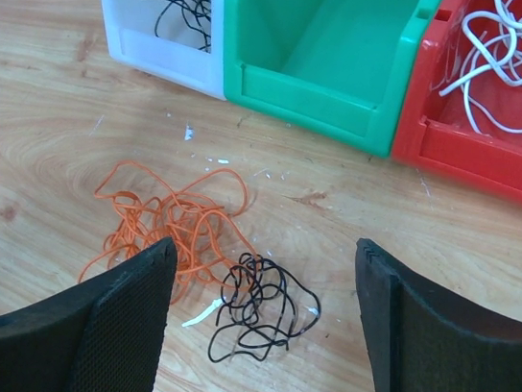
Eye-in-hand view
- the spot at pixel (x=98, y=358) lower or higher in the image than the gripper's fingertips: lower
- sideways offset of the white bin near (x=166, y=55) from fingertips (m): left by 0.080
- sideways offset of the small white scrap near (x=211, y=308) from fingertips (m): left by 0.040
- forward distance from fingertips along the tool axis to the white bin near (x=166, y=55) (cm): 19.1
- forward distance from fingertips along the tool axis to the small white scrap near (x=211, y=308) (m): 0.035
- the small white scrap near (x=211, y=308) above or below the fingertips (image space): below
